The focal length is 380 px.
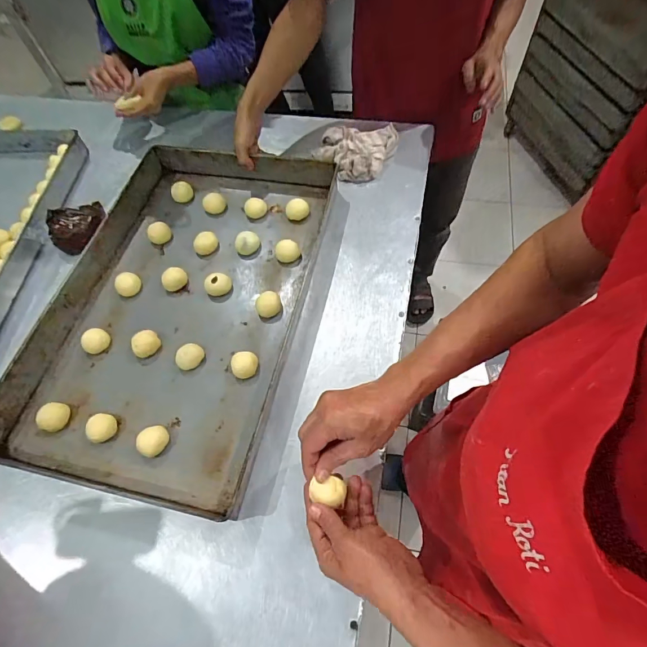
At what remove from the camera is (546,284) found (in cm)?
41.3

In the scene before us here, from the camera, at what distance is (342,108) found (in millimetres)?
2224

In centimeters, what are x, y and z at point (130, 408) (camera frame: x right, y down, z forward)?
(-30.8, 13.7, 60.8)

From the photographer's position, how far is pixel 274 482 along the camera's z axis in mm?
540

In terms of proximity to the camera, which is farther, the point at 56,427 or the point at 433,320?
the point at 433,320

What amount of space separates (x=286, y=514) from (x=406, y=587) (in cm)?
21.1

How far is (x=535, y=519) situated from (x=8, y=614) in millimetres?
640

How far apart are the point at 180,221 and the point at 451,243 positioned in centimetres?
142.3

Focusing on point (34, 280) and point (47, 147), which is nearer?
point (34, 280)

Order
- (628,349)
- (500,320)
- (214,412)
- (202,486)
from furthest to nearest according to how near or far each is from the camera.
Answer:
(214,412), (202,486), (500,320), (628,349)

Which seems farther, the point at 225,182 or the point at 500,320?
the point at 225,182

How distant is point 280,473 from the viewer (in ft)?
1.79

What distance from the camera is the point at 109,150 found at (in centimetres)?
94.0

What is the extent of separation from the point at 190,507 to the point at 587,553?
0.47m

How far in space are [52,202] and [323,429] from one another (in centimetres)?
74.0

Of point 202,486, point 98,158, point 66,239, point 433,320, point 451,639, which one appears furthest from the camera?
point 433,320

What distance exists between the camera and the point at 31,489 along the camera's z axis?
56.0 centimetres

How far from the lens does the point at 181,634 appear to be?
1.504ft

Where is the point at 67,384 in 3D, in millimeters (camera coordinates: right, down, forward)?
(-426, 102, 638)

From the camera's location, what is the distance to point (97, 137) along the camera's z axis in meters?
0.94

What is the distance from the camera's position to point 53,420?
23.46 inches

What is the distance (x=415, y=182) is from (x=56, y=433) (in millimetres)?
802

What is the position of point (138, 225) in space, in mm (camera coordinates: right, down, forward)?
(-380, -200, 805)
